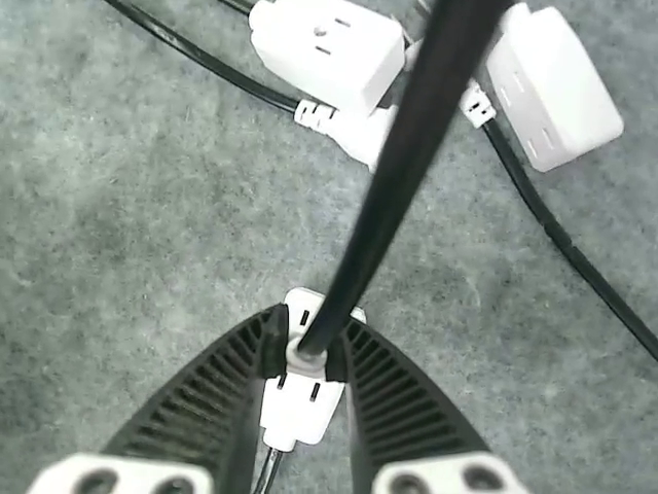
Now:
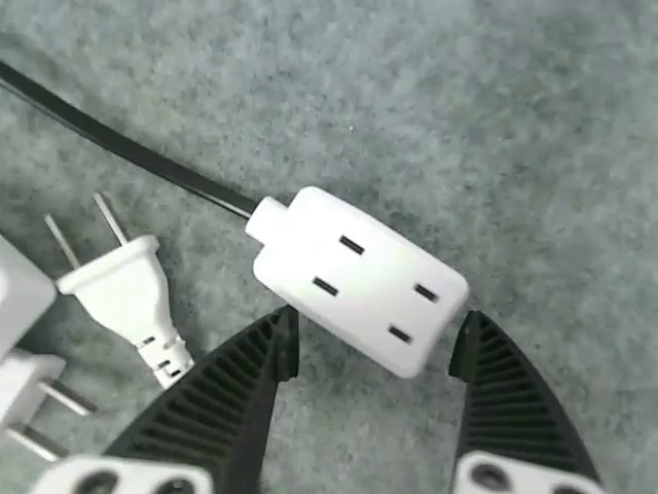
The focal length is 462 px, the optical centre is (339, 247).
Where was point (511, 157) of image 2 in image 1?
out of view
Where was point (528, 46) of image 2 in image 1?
out of view
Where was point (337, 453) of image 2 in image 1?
[603, 181]
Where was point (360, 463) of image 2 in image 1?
[622, 188]
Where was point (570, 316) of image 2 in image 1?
out of view
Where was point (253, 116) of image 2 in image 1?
out of view
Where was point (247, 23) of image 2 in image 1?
out of view
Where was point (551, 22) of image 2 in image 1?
out of view
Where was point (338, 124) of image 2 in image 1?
out of view
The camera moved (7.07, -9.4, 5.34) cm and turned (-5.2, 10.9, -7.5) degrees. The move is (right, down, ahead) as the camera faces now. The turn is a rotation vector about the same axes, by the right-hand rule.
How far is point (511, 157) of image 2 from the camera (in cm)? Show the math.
In image 1: out of view, so can't triangulate
Depth ≈ 14.6 cm
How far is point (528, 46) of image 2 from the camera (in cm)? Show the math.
In image 1: out of view, so can't triangulate
Depth ≈ 14.6 cm
